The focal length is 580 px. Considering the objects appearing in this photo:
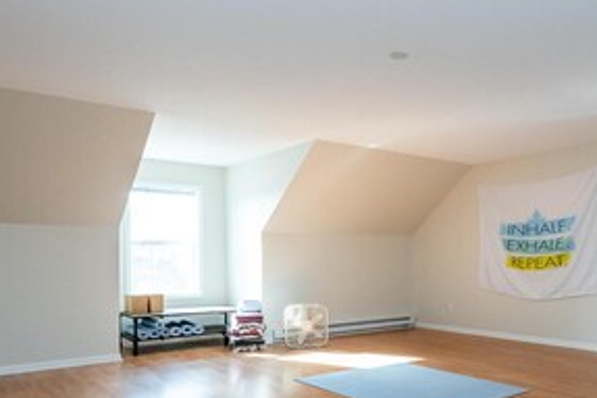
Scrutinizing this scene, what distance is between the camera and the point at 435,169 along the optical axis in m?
7.83

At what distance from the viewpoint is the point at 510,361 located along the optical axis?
5715 millimetres

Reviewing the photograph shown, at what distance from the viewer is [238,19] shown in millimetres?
3569

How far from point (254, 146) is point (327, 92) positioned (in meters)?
2.55

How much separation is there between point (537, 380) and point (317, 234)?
4.11m

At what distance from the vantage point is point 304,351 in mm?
7060

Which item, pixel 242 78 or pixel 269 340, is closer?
pixel 242 78

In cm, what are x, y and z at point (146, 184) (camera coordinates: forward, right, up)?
(837, -189, 13)

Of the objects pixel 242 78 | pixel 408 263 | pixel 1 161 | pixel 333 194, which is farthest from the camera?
pixel 408 263

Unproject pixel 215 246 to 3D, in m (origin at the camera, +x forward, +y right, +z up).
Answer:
(8.74, -1.10, -0.73)

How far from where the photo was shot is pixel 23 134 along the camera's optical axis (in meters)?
5.74

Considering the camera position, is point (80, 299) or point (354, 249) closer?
point (80, 299)

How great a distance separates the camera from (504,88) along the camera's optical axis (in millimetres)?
4484

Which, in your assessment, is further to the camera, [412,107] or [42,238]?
[42,238]

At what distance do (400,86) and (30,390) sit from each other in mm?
4074

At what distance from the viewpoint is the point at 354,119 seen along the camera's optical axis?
5741 mm

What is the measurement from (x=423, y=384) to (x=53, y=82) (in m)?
3.76

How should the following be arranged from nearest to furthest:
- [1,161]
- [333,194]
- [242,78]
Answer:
[242,78]
[1,161]
[333,194]

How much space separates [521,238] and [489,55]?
4.01m

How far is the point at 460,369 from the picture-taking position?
17.7 feet

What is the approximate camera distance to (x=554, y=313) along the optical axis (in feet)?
21.9

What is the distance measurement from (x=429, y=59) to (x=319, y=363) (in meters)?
3.54

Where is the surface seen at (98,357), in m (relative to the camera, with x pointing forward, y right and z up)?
(6.74, -2.09, -1.76)
